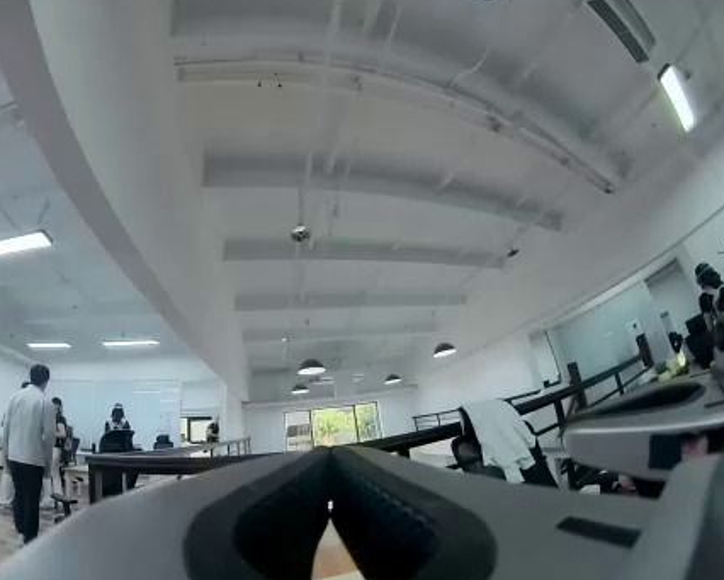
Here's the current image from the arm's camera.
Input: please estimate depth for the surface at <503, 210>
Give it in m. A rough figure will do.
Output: 3.76 m from the camera.
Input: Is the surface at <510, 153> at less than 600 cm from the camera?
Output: Yes.
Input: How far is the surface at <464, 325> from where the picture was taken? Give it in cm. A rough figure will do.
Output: I'd estimate 595 cm.
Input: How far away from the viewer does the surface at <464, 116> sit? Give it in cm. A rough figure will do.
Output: 221 cm.
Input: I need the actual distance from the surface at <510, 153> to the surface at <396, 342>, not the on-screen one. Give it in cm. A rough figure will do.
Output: Roughly 467 cm in a straight line.
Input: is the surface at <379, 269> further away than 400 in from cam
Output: No.
